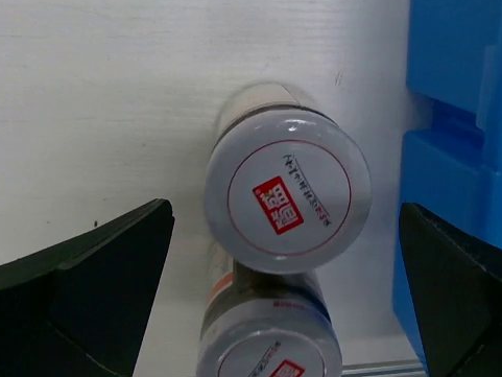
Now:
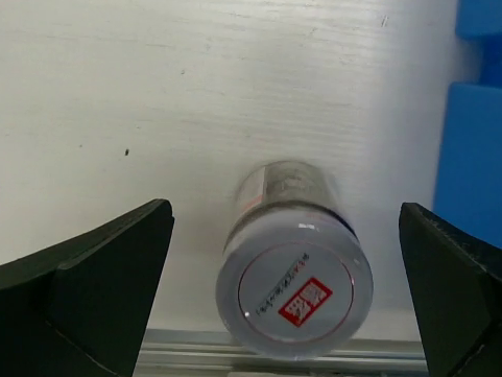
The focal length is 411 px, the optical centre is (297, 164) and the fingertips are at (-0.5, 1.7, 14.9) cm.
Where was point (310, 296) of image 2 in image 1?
[285, 375]
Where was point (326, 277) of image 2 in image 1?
[297, 357]
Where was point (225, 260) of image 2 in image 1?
[206, 347]
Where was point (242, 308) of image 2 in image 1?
out of view
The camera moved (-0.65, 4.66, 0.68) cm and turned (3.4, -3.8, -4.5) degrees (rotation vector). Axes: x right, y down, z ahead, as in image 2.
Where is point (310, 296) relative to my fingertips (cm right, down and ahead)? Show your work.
Same point in image 1: (285, 375)
Lens distortion: small
With the camera's turn undone = (285, 375) rotated by (-3.4, 3.8, 4.5) degrees = (294, 406)
Parallax in y = 406 − 296 = 110 px
Pixels from centre = 406 − 164 = 242 px
Depth = (focal length × move down − pixels from centre × move ahead) ÷ parallax = (411 × 4.66 − 242 × 0.68) ÷ 110 = (1915.26 − 164.56) ÷ 110 = 1750.7 ÷ 110 = 15.9 cm
Right of the camera = (x − centre x) × depth ÷ focal length = (310 − 297) × 15.9 ÷ 411 = 0.5 cm
Down from the camera = (y − centre y) × depth ÷ focal length = (296 − 164) × 15.9 ÷ 411 = 5.1 cm
From the fingertips = (right, down, depth) − fingertips = (0.5, 5.1, 15.9) − (-0.5, 1.7, 14.9) = (1.0, 3.4, 1.0) cm
Between the fingers? no
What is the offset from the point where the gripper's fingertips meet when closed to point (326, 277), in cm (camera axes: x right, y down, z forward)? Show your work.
Same point in image 1: (297, 357)
Lens distortion: small
With the camera's turn undone = (297, 357) rotated by (-3.4, 3.8, 4.5) degrees = (308, 388)
Parallax in y = 388 − 277 = 111 px
Pixels from centre = 388 − 164 = 224 px
Depth = (focal length × move down − pixels from centre × move ahead) ÷ parallax = (411 × 4.66 − 224 × 0.68) ÷ 111 = (1915.26 − 152.32) ÷ 111 = 1762.94 ÷ 111 = 15.9 cm
Right of the camera = (x − centre x) × depth ÷ focal length = (326 − 297) × 15.9 ÷ 411 = 1.1 cm
Down from the camera = (y − centre y) × depth ÷ focal length = (277 − 164) × 15.9 ÷ 411 = 4.4 cm
From the fingertips = (right, down, depth) − fingertips = (1.1, 4.4, 15.9) − (-0.5, 1.7, 14.9) = (1.6, 2.7, 1.0) cm
Between the fingers? no
